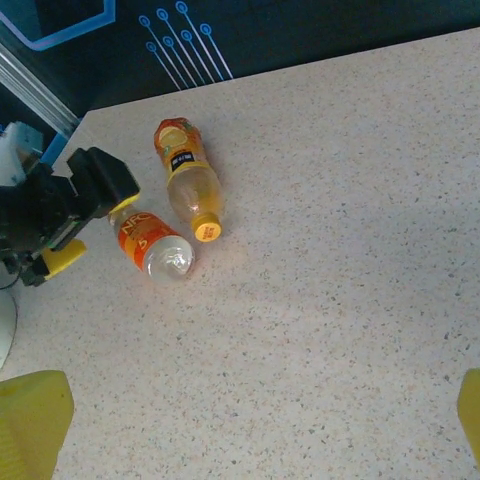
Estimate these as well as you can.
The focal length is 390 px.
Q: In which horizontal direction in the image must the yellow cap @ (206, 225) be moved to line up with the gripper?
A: Right.
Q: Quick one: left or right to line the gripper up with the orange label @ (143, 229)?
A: Left.
